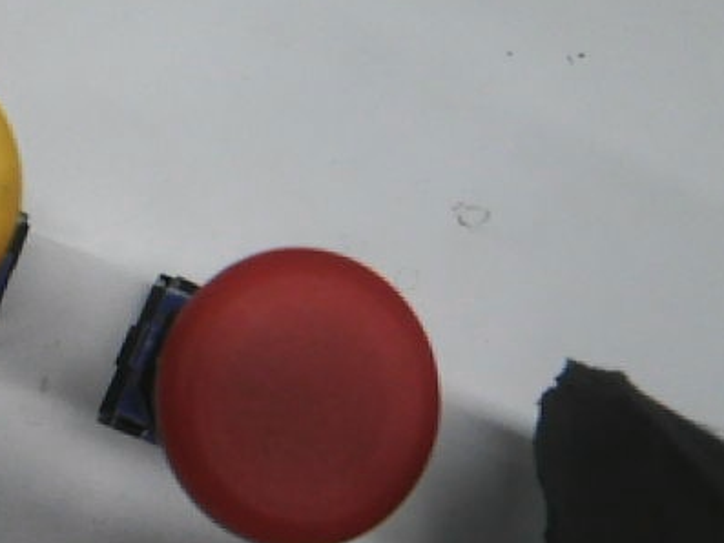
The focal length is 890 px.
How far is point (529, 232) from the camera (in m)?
0.21
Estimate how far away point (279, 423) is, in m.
0.11
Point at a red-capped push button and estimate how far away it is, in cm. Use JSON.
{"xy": [299, 383], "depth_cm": 11.4}
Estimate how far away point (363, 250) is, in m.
0.20
